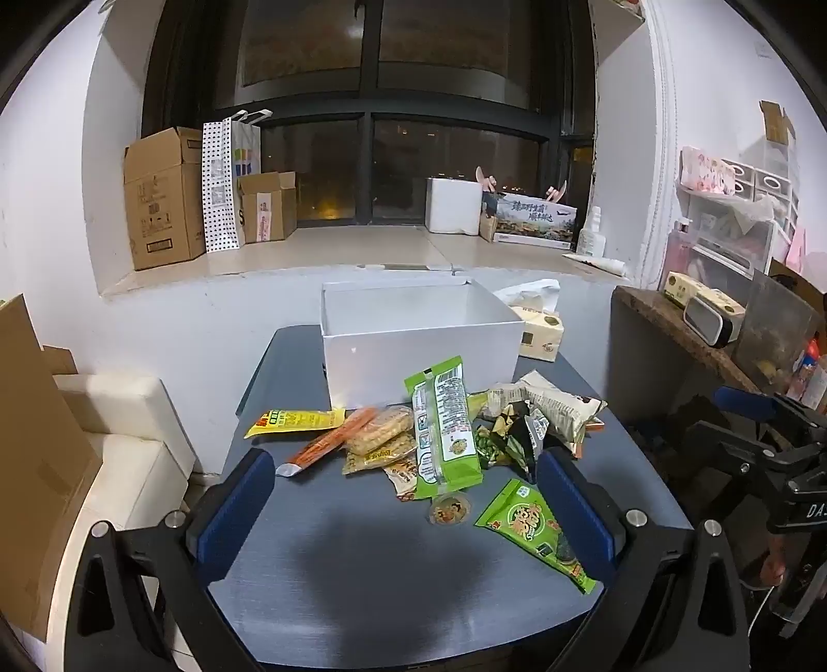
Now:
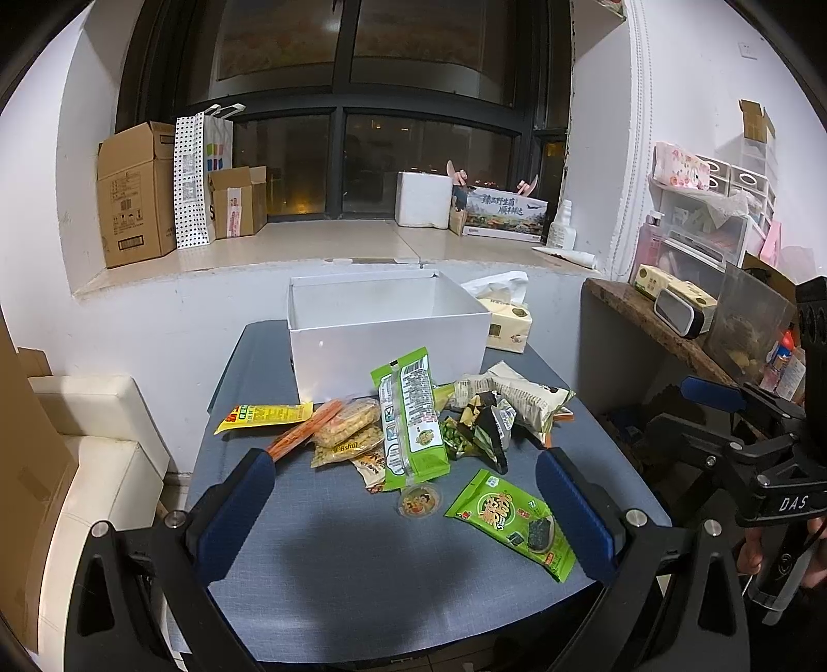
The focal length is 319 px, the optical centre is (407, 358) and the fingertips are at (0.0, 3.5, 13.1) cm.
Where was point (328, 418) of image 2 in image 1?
[360, 425]
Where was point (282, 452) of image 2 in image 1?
[313, 458]
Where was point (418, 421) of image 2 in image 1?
[451, 430]
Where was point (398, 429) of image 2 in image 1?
[431, 438]
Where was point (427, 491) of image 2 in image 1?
[458, 501]
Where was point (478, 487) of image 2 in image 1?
[509, 496]
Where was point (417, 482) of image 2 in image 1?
[449, 491]
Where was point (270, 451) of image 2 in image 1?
[301, 456]
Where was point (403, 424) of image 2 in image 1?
[437, 432]
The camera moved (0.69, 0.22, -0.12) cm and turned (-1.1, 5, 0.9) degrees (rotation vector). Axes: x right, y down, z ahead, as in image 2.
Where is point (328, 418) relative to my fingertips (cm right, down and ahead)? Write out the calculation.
Same point in image 1: (360, 425)
Lens distortion: small
Without the rotation = (360, 425) rotated by (1.1, -5, -0.9) degrees = (332, 421)
Disparity in x = 332 - 328 = 4 px, too small to triangulate
Depth by eye ~ 34.6 cm
Right of the camera ~ -8.9 cm
Down from the camera ~ 6.8 cm
From the fingertips = (right, down, depth) - fingertips = (-8.9, 6.8, 34.6) - (0.0, 3.5, 13.1) = (-8.9, 3.3, 21.5) cm
Would the fingertips close on that exact spot? no
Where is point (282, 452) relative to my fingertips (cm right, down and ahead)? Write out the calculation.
Same point in image 1: (313, 458)
Lens distortion: small
Without the rotation = (313, 458) rotated by (1.1, -5, -0.9) degrees = (284, 456)
Disparity in y = 456 - 452 = 4 px, too small to triangulate
Depth by eye ~ 30.6 cm
Right of the camera ~ -13.1 cm
Down from the camera ~ 9.9 cm
From the fingertips = (right, down, depth) - fingertips = (-13.1, 9.9, 30.6) - (0.0, 3.5, 13.1) = (-13.1, 6.4, 17.5) cm
Would the fingertips close on that exact spot? no
